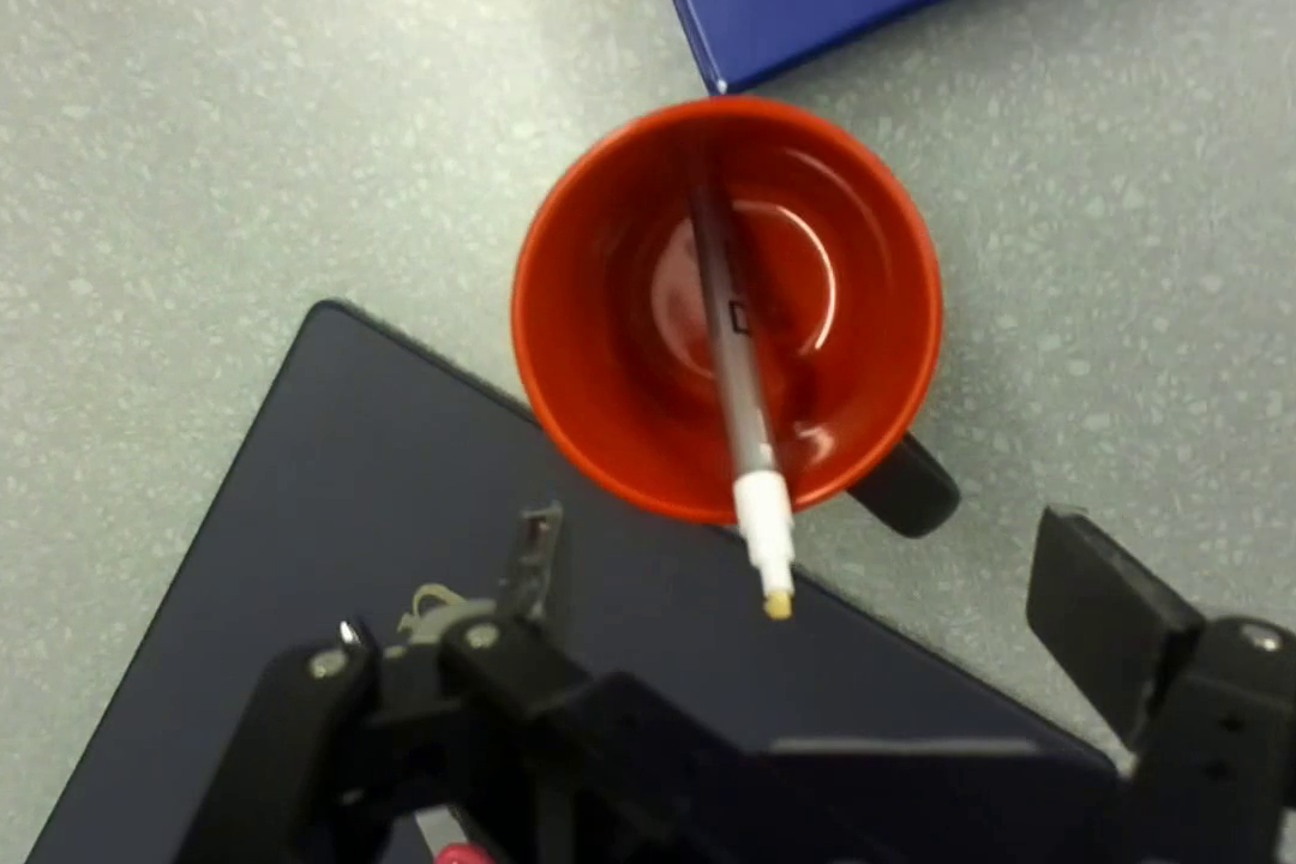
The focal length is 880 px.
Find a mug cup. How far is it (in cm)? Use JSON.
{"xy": [605, 349], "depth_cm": 23.5}
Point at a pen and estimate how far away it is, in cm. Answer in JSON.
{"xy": [741, 384], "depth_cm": 19.6}
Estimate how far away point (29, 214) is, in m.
0.30
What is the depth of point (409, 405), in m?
0.28
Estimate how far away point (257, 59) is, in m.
0.27
